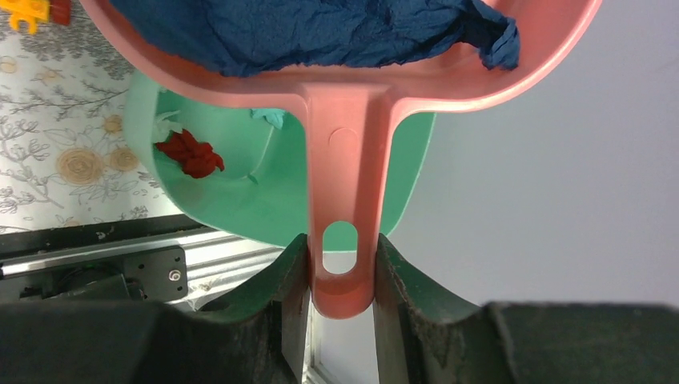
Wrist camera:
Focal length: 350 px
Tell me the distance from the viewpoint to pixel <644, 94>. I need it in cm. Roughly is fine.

24 centimeters

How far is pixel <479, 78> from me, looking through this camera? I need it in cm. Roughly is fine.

11 centimeters

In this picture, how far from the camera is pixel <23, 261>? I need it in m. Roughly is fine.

0.35 meters

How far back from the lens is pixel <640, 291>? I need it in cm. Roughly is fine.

26 centimeters

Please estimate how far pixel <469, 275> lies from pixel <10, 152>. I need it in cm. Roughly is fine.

48 centimeters

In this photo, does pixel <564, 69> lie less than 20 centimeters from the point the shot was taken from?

no

